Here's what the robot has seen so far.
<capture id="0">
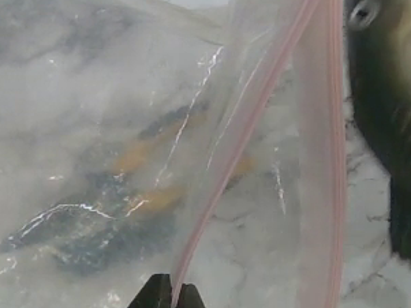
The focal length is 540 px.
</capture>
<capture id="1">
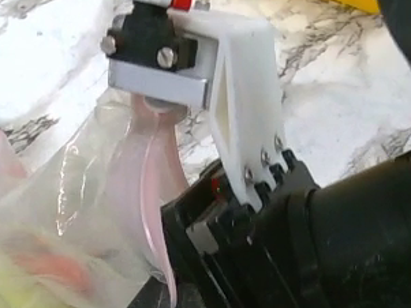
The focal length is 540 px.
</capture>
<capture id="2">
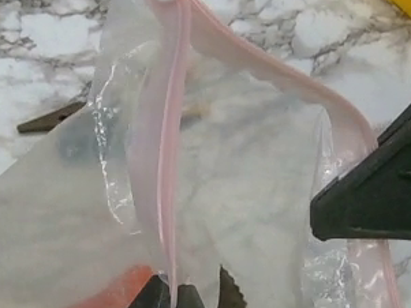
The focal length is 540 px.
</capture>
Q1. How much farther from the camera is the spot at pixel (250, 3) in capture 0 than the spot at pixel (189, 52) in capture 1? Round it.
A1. 0.19 meters

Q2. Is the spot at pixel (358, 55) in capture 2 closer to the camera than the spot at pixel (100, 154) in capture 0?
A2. nope

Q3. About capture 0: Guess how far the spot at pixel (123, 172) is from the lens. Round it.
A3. 0.33 meters

